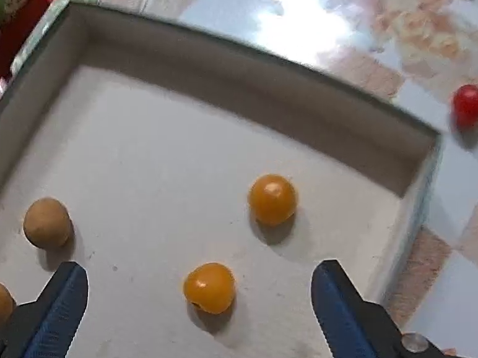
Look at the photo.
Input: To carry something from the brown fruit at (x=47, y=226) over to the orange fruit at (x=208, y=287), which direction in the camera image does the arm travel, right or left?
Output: Right.
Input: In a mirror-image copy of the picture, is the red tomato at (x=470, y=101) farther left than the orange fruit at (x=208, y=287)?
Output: Yes.
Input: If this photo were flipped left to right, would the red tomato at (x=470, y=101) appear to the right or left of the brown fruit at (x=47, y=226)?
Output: Left.
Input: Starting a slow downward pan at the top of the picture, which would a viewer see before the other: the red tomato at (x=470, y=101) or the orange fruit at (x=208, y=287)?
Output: The red tomato.
